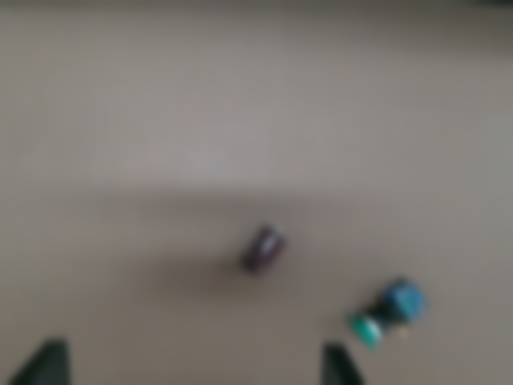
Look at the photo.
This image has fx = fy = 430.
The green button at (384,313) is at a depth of 47 cm.
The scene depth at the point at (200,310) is 48 cm.
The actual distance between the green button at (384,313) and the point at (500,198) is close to 18 cm.
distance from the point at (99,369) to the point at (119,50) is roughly 36 cm
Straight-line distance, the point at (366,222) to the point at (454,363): 19 cm.
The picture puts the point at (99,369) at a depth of 47 cm.
